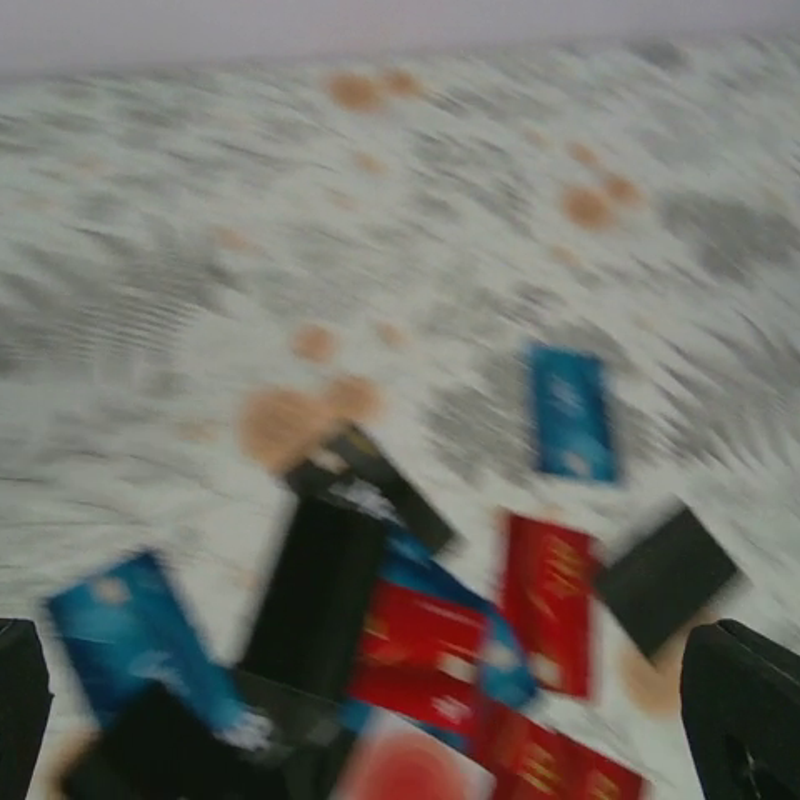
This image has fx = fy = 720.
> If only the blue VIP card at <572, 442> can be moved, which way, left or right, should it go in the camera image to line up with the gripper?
Left
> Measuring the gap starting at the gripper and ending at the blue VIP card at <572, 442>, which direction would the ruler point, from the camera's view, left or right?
Right
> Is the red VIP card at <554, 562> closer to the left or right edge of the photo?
Right
